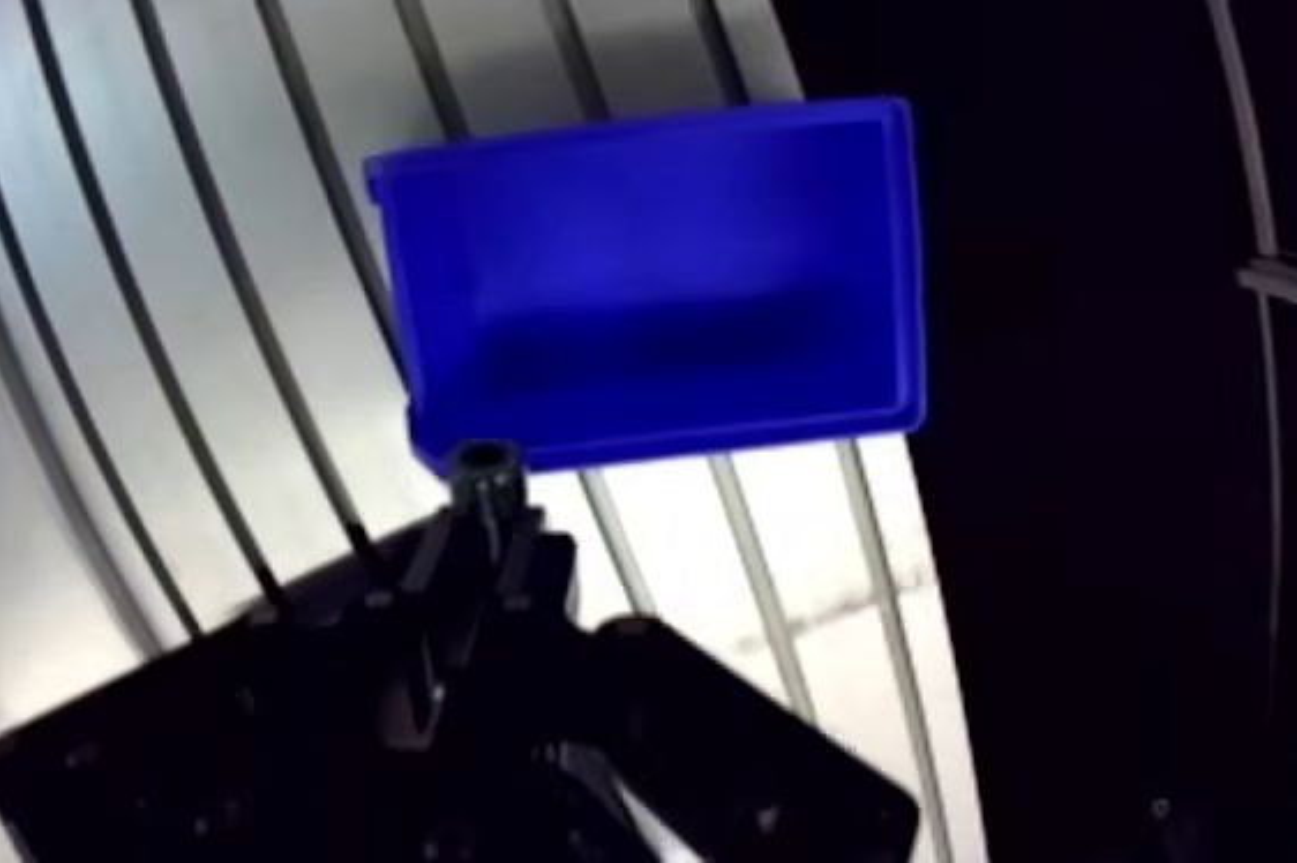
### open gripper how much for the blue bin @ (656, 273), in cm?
10.1 centimetres

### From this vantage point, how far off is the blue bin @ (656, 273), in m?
0.322 metres

